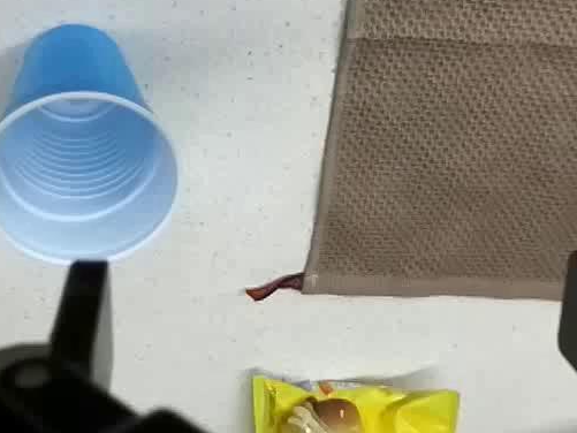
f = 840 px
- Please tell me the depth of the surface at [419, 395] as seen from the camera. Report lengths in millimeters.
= 646
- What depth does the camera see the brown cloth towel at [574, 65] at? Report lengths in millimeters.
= 529
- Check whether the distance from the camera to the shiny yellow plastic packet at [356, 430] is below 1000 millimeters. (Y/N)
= Y.
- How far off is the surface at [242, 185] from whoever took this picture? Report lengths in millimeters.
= 532
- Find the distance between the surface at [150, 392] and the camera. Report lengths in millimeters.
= 629
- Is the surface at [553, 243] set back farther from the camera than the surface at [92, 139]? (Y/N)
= Y.
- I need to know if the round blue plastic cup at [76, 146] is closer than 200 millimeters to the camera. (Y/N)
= N.
